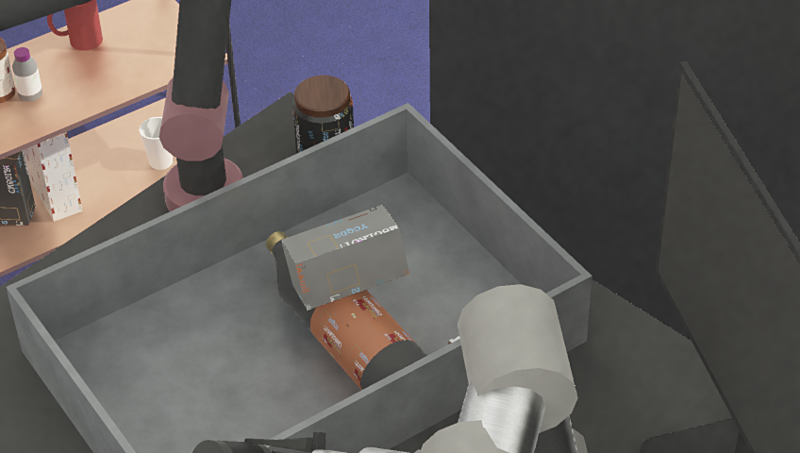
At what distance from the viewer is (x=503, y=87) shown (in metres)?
2.801

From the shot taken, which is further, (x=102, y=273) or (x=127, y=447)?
(x=102, y=273)

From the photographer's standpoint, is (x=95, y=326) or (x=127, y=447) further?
(x=95, y=326)

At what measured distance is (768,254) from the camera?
5.982ft

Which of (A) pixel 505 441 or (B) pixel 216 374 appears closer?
(A) pixel 505 441

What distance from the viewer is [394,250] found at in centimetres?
219.6

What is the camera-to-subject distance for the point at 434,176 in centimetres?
243.4

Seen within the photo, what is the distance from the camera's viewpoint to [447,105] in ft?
9.623

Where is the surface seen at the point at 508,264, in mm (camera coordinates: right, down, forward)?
(143, 50, 2354)

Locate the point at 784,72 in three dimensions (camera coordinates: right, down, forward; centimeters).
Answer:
(50.7, -20.4, 235.4)

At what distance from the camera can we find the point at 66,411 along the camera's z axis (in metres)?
2.195

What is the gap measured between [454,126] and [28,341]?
38.23 inches

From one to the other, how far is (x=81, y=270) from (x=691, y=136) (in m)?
0.787

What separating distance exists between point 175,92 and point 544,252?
523 mm

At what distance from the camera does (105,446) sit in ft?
6.855

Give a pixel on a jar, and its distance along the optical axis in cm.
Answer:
(321, 110), 243.8 cm

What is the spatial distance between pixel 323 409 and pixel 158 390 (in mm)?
209

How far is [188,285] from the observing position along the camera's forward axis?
92.66 inches
